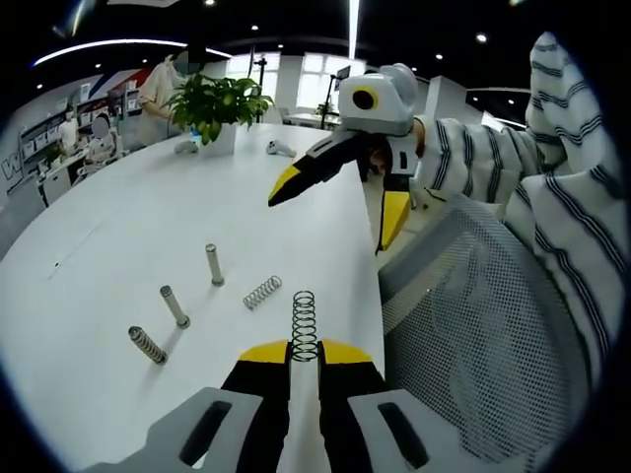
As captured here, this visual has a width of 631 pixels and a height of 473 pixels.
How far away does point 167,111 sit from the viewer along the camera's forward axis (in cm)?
91.6

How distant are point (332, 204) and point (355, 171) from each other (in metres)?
0.308

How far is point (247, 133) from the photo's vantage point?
1138mm

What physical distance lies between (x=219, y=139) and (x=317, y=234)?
0.571m

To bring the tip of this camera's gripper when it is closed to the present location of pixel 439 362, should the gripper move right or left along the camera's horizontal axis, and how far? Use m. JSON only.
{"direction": "right", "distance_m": 0.138}

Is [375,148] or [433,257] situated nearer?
[375,148]

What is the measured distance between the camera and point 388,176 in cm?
16.7

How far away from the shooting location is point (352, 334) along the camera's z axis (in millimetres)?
216

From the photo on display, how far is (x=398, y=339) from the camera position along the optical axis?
0.779 feet

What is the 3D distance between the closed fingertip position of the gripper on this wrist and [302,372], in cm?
8.8

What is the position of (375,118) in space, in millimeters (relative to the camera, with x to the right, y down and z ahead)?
(67, -130, 178)

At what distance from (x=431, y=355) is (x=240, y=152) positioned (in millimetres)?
850

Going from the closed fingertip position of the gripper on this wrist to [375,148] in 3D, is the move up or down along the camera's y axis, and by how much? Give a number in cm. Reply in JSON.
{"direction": "up", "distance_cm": 16.8}

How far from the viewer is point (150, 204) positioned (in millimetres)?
370

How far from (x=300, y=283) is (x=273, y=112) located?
504.6cm

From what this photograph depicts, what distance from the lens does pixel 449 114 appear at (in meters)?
2.938

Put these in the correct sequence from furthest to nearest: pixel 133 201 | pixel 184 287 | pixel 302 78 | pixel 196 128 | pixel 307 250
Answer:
pixel 302 78, pixel 196 128, pixel 133 201, pixel 307 250, pixel 184 287

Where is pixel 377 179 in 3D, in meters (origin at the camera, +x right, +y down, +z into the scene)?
(1.157, -1.127, 3.334)

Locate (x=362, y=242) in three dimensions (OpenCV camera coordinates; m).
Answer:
(0.092, -0.004, 0.356)

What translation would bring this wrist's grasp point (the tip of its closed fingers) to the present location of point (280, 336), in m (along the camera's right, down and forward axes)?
(-0.034, 0.037, 0.087)

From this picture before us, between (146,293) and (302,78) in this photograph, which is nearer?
(146,293)

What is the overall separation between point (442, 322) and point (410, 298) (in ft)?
0.215

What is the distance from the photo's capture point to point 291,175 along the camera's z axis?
0.683 ft

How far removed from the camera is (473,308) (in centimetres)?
16.4

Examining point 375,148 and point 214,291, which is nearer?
point 375,148

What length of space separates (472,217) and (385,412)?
239mm

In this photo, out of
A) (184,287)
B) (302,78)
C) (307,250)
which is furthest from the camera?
(302,78)
